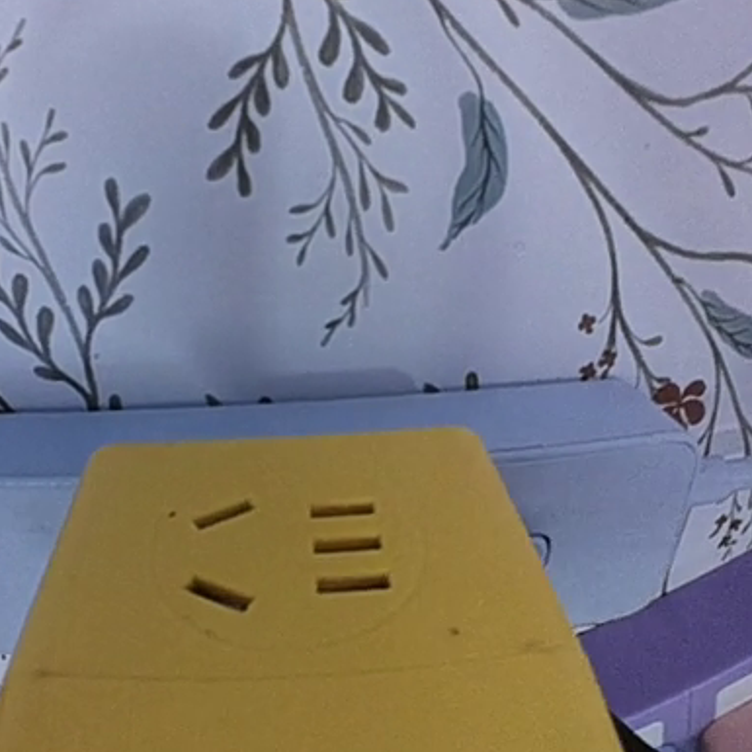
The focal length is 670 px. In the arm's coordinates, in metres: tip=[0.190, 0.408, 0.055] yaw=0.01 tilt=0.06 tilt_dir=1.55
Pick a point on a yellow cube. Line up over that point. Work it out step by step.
Yellow cube: at (317, 624)
Spot straight below the gripper: (283, 516)
Offset right in the picture: about 0.003 m
Offset up in the picture: about 0.034 m (as if seen from straight overhead; perspective puts the point's pixel below the landing spot)
Picture right, in the arm's axes = (cos(yaw), sin(yaw)) = (cos(0.01), sin(0.01)) = (1.000, 0.010)
Picture up, in the arm's axes = (-sin(yaw), cos(yaw)) = (-0.010, 1.000)
Move = offset right * picture right + offset up * picture up = 0.003 * (1.000, 0.010) + 0.034 * (-0.010, 1.000) = (0.003, 0.034) m
New position = tip + move = (0.190, 0.408) + (0.003, 0.034) = (0.193, 0.442) m
Length of the move = sqrt(0.003^2 + 0.034^2) = 0.034 m
Already lined up (within 0.02 m)? 0.034 >= 0.02, so no
